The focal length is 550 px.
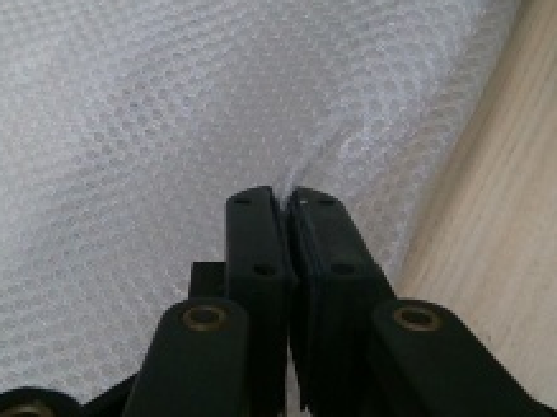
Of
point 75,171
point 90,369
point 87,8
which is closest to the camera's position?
point 90,369

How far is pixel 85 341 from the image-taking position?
122 millimetres

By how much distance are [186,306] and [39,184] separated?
0.085 metres

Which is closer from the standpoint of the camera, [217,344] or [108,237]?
[217,344]

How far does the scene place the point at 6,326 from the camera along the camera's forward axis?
0.125m

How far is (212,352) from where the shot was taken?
66 mm

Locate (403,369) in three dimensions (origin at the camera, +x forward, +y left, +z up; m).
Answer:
(0.064, -0.014, -0.019)

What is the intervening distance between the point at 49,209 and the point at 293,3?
0.086m

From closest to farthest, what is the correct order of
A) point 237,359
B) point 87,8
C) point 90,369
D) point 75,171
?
point 237,359, point 90,369, point 75,171, point 87,8

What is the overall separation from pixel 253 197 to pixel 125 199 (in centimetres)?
4.3

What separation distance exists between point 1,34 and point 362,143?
11.3cm

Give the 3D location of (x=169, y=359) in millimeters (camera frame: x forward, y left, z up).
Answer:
(64, 13, -18)

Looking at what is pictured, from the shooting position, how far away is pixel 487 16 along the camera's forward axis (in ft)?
0.468

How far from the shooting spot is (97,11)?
162 millimetres

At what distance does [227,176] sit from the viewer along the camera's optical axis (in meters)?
0.138

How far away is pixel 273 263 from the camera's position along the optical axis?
0.279ft

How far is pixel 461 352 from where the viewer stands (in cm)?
6.7

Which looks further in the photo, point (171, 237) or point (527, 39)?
point (527, 39)

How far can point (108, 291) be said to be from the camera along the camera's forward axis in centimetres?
12.7

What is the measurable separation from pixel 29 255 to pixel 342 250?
85 millimetres

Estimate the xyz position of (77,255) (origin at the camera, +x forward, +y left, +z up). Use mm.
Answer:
(131, 49, -12)

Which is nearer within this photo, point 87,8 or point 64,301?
point 64,301
